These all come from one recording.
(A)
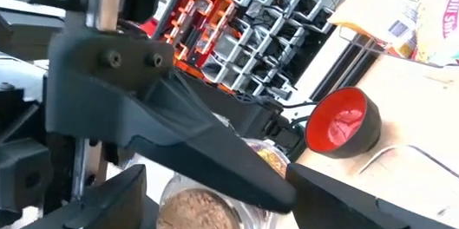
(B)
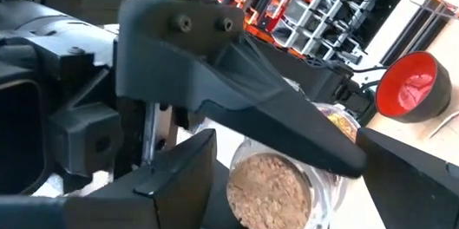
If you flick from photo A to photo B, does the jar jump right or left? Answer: right
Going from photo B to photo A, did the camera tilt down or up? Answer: up
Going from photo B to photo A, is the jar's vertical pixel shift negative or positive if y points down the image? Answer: positive
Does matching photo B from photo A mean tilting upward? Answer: no
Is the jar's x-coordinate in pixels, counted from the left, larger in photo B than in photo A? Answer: yes
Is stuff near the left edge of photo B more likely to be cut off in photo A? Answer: yes
